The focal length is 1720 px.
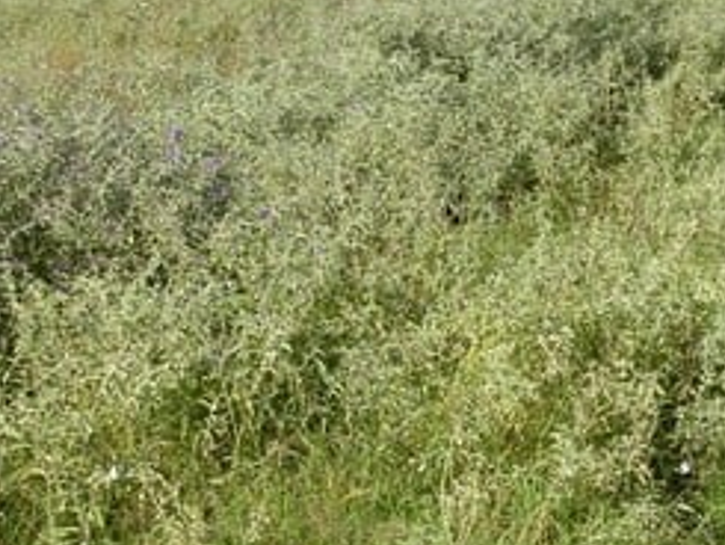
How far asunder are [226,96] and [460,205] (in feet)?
5.49

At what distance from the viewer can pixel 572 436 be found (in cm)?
441

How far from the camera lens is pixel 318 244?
5280 mm

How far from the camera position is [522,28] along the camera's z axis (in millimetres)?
9987

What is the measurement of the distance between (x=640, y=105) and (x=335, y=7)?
4.85 meters

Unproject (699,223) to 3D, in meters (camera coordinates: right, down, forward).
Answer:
(1.25, -0.18, 6.34)

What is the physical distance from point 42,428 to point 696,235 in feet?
9.01

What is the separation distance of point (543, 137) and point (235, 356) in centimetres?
359

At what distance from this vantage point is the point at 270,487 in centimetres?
446

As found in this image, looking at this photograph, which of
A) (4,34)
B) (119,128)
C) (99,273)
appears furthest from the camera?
(4,34)

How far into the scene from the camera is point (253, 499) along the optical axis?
4.44m

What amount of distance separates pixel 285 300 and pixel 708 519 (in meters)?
1.36

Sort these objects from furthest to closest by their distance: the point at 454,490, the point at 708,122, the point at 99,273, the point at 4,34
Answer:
the point at 4,34 > the point at 708,122 > the point at 99,273 > the point at 454,490

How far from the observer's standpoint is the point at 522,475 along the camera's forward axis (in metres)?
4.33

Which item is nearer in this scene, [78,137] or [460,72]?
[78,137]

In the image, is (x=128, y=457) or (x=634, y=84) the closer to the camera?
(x=128, y=457)

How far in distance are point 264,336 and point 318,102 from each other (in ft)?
11.3

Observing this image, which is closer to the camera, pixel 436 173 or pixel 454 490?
pixel 454 490

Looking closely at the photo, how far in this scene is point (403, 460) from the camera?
4.62 metres

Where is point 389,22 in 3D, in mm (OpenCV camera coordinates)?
(152, -1466, 10062)

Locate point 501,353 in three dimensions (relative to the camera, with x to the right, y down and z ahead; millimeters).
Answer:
(375, 219, 4665)

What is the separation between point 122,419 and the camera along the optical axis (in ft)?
14.7

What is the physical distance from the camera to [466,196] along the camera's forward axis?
7.42 m
